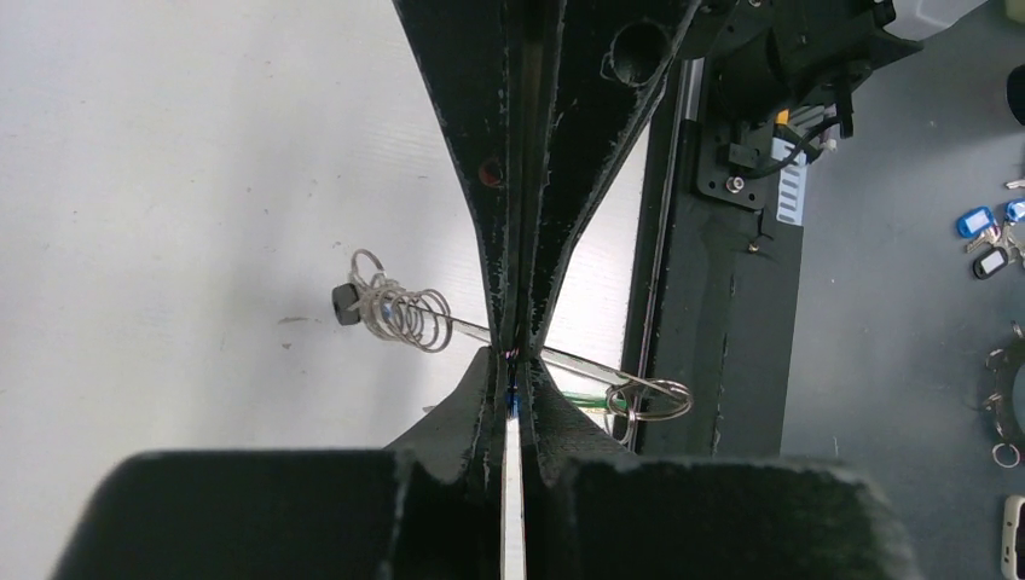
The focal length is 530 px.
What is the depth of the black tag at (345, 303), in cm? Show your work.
Real span: about 2.6 cm
Endpoints: (343, 285), (349, 324)
Apparent span = sqrt((349 - 343)^2 + (324 - 285)^2) = 39 px
Depth = focal length * real span / apparent span = 530 * 2.6 / 39 = 35.3 cm
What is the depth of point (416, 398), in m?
0.351
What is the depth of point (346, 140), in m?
0.349
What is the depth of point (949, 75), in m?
0.530
